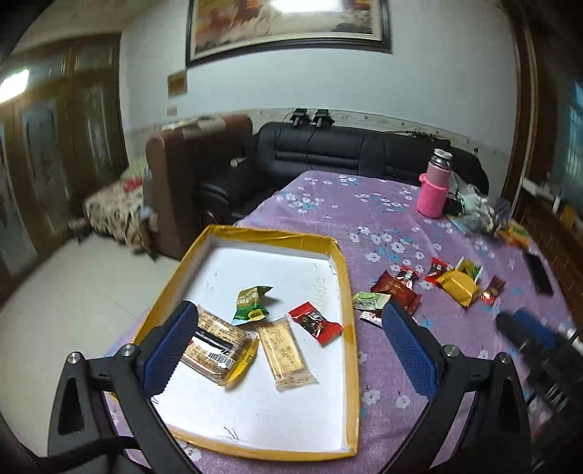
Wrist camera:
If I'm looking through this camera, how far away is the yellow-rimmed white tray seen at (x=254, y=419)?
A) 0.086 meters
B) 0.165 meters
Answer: B) 0.165 meters
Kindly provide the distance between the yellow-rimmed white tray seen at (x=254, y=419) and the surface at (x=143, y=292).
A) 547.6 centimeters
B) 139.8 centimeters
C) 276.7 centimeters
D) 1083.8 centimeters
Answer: B) 139.8 centimeters
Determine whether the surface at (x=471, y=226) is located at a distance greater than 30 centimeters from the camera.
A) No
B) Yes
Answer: B) Yes
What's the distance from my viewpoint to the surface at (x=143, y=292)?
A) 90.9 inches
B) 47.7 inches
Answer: B) 47.7 inches
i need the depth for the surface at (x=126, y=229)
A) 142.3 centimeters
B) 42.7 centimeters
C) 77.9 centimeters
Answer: A) 142.3 centimeters
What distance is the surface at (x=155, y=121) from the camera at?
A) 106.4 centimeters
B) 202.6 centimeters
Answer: B) 202.6 centimeters
